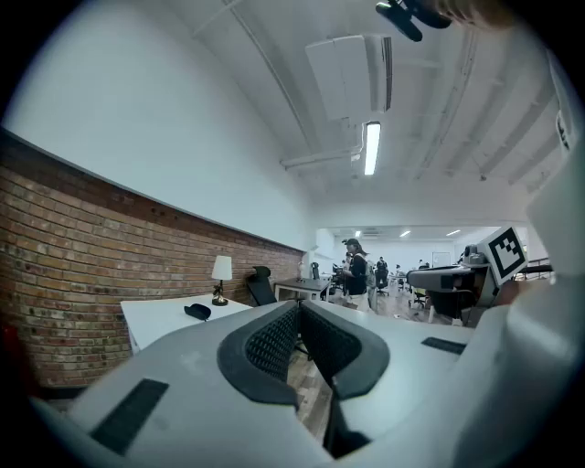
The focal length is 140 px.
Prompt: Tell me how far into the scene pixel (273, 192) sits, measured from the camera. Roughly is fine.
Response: ~2.0 m

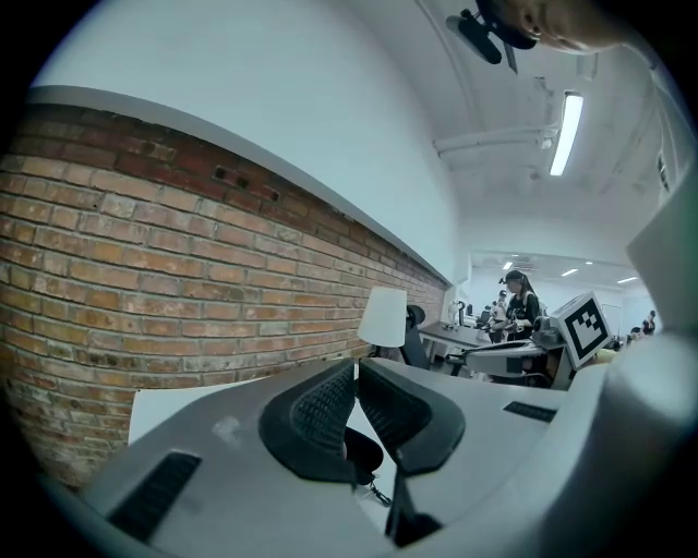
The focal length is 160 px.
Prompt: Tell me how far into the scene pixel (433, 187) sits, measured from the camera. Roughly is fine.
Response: ~1.4 m

